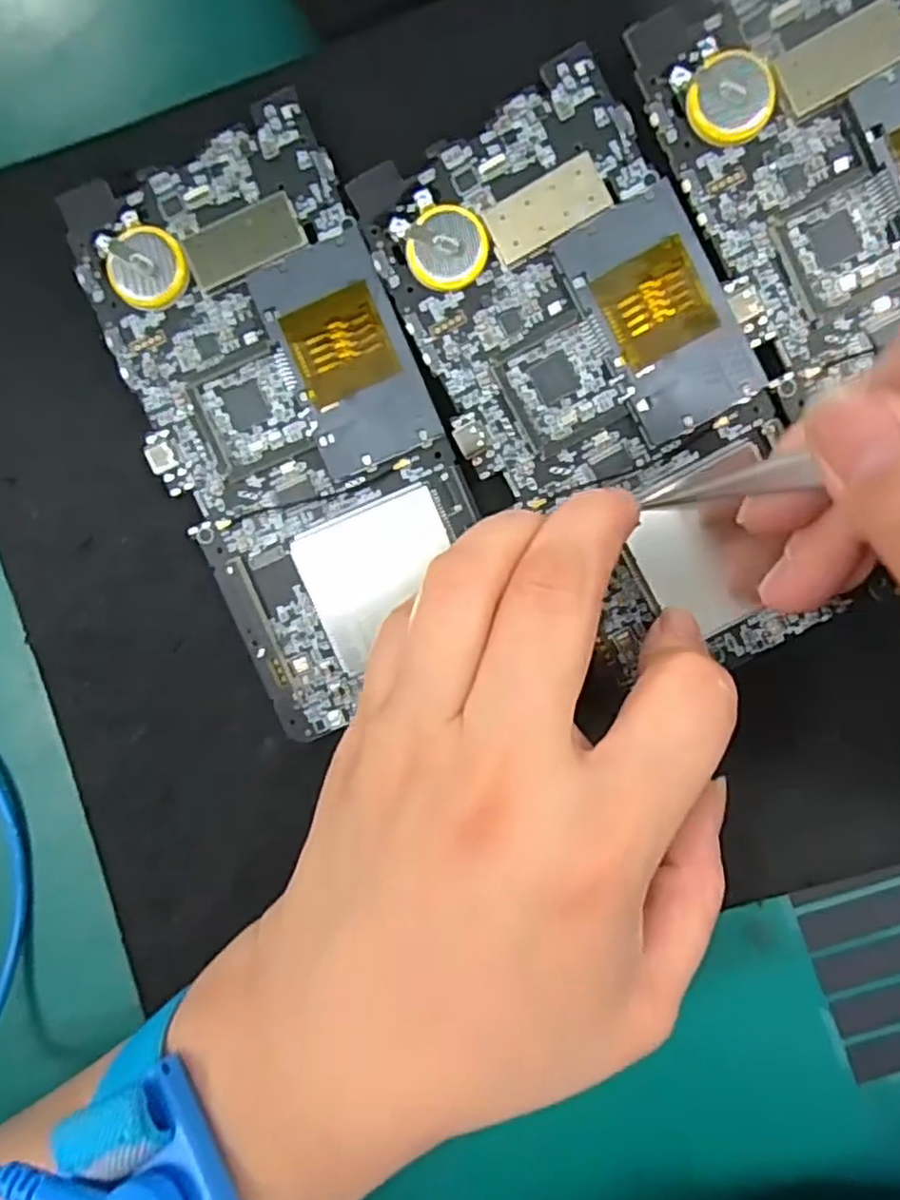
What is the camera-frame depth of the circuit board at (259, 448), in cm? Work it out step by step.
Edges: (89, 181), (328, 735)
Actual span across the view ≈ 16.0 cm
Span in pixels = √((328 - 89)² + (735 - 181)²) = 603 px
Focal length ≈ 710 px
Distance = focal length · actual span / span in pixels = 710 · 16.0 / 603 = 18.8 cm
